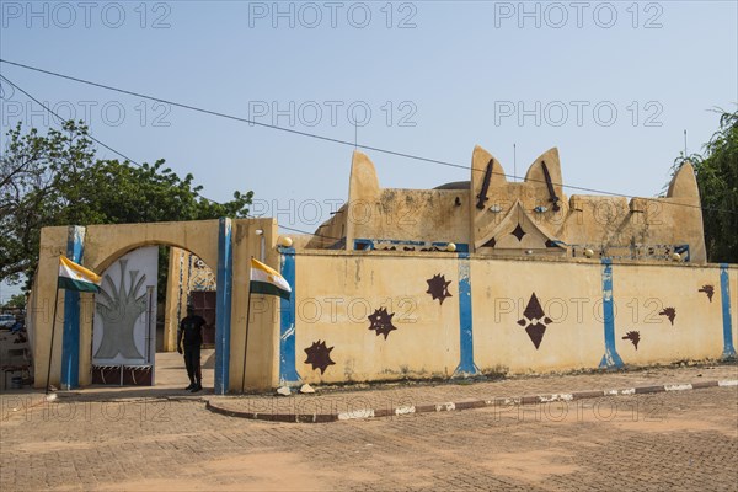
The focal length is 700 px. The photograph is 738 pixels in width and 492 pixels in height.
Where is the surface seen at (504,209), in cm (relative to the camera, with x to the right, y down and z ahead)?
(368, -98, 1897)

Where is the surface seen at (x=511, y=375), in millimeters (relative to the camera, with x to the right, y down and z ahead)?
(2943, 2688, 14500)

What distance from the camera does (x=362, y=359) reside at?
13203 mm

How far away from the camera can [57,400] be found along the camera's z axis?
40.9ft

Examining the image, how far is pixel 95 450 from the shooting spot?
820 cm

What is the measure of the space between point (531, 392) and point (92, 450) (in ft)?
24.9

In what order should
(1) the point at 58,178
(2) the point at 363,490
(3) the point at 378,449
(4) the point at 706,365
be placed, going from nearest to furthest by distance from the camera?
(2) the point at 363,490
(3) the point at 378,449
(4) the point at 706,365
(1) the point at 58,178

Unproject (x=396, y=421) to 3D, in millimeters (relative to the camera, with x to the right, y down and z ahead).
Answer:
(408, 2582, 10312)

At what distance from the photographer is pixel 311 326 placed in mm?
12891

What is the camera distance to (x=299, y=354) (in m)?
12.8

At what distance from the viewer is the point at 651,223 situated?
2025cm

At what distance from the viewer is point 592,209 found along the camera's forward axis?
65.1 ft

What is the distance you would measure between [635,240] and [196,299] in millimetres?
15719

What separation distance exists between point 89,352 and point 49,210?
12.8 meters

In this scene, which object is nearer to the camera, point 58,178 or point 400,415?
point 400,415

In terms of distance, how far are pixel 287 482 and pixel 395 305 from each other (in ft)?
23.5

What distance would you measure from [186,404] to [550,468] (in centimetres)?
680

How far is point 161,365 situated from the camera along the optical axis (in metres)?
19.5

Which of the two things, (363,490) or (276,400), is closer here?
(363,490)

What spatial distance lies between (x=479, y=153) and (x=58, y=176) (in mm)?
15276

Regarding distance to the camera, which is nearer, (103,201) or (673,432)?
(673,432)

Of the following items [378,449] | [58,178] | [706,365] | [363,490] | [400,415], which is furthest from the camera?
[58,178]

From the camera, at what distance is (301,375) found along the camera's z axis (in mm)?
12742
